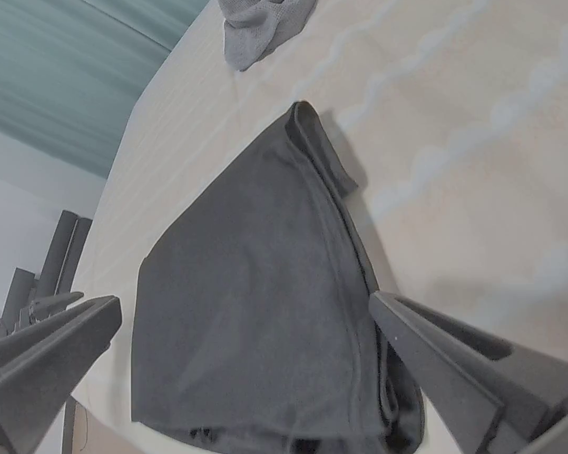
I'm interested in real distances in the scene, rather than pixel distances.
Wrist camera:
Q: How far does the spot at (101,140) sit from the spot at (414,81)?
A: The spot at (101,140) lies at a distance from the spot at (414,81) of about 2452 mm.
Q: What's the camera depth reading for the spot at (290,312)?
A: Looking through the camera, the spot at (290,312) is about 166 mm away.
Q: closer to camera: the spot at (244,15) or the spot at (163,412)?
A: Of the two, the spot at (244,15) and the spot at (163,412), the one nearest the camera is the spot at (163,412).
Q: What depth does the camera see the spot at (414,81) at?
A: The spot at (414,81) appears at a camera distance of 157 mm.
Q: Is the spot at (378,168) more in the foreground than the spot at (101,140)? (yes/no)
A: Yes.
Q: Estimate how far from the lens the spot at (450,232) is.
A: In camera coordinates, the spot at (450,232) has a depth of 128 mm.
